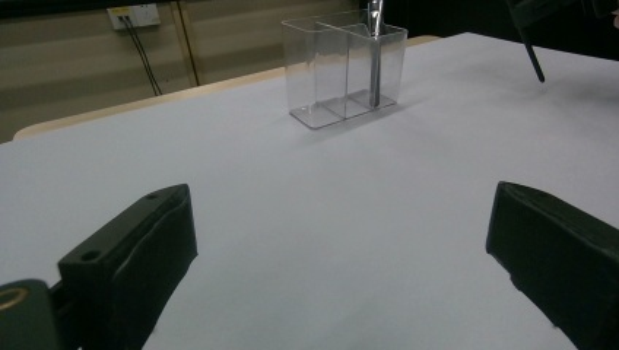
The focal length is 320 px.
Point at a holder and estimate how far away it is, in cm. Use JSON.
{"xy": [329, 72], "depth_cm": 31.2}
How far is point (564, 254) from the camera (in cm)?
7.1
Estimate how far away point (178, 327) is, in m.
0.17
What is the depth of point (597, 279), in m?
0.06
